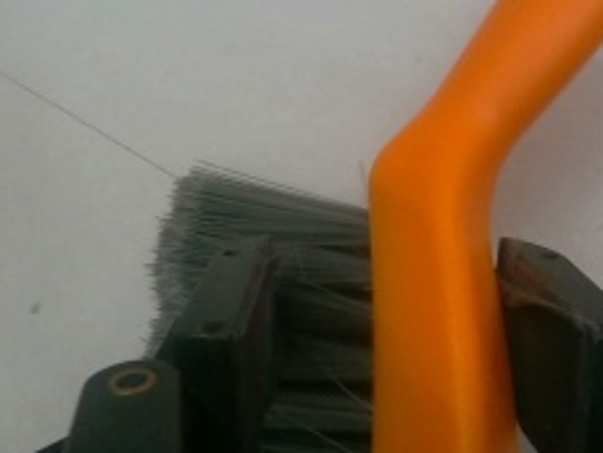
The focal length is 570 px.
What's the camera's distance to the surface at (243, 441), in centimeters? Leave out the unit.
7.3
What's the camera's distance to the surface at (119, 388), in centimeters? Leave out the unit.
6.8
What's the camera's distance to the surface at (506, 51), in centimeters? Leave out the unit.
9.7
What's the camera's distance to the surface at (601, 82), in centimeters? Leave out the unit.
13.7
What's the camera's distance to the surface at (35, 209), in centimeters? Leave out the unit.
16.1
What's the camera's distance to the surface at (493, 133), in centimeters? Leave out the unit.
9.7
